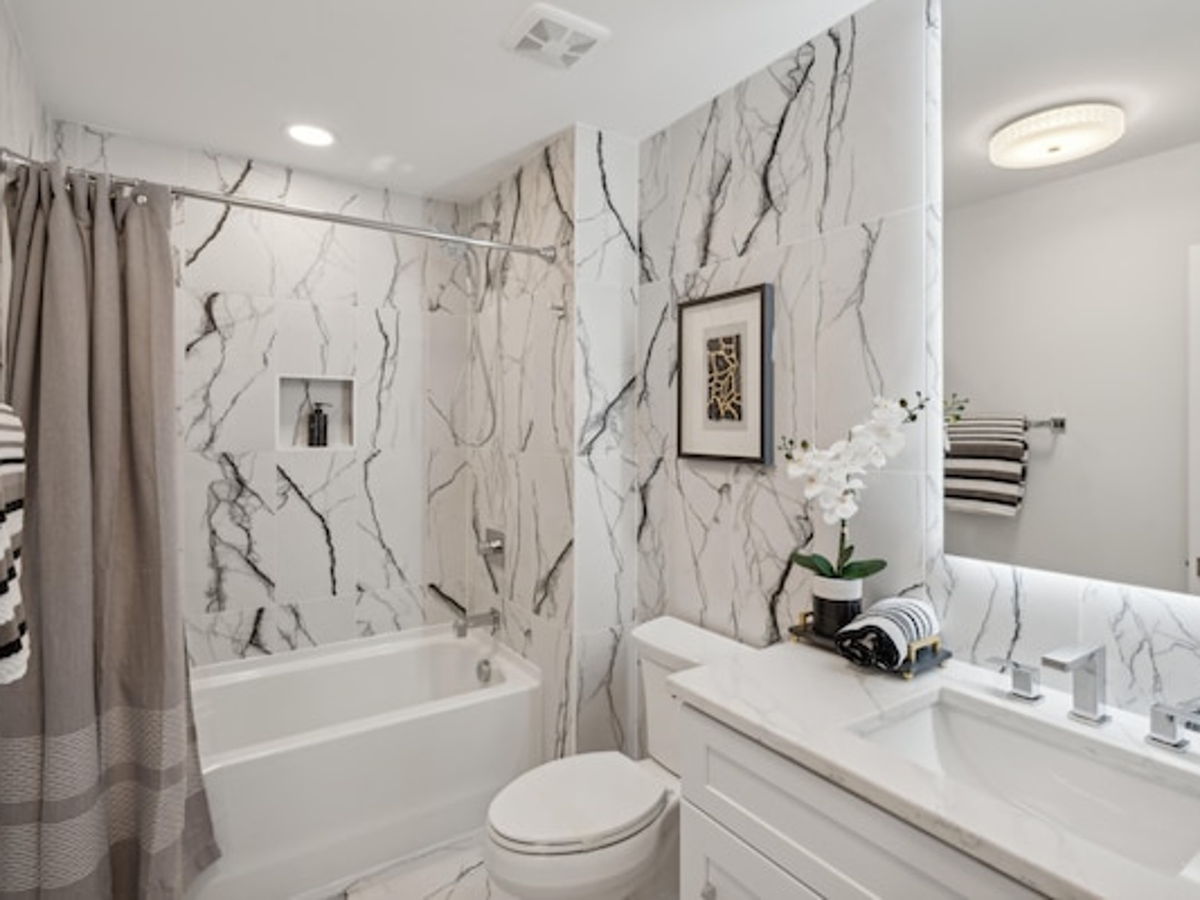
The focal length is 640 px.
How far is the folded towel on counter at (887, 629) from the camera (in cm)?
134.8
